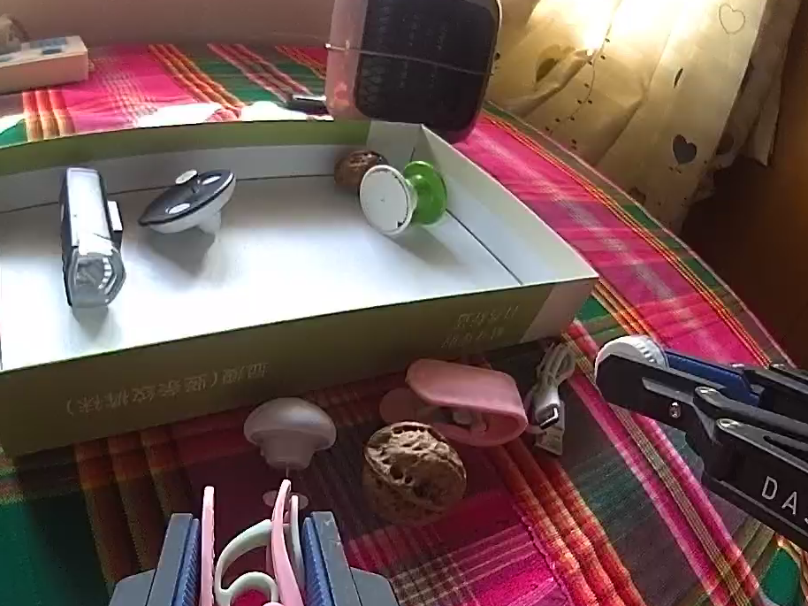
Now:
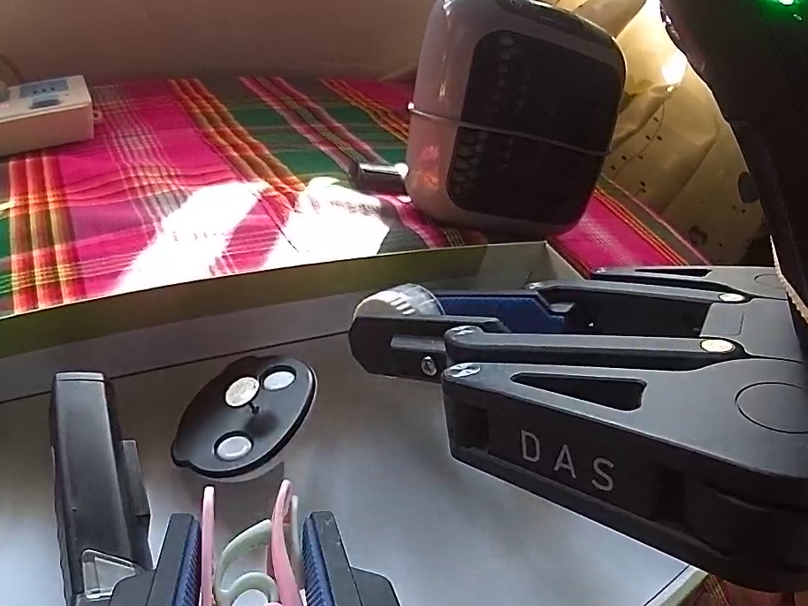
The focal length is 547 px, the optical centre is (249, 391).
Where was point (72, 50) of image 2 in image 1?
[70, 19]
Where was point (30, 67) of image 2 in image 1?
[36, 31]
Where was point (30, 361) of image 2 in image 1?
[49, 175]
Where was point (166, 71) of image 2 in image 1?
[146, 39]
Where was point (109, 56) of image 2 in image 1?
[101, 24]
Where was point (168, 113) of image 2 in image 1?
[147, 65]
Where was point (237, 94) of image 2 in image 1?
[203, 54]
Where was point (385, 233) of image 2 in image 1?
hidden
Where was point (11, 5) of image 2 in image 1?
out of view
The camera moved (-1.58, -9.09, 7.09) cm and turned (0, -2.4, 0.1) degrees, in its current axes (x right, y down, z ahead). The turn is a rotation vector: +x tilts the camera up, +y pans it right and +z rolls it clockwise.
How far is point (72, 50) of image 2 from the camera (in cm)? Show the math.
Match in image 1: (70, 19)
Lens distortion: too large to triangulate
Estimated depth ≈ 38.3 cm
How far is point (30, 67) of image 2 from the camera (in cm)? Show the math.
Match in image 1: (36, 31)
Lens distortion: too large to triangulate
Estimated depth ≈ 38.0 cm
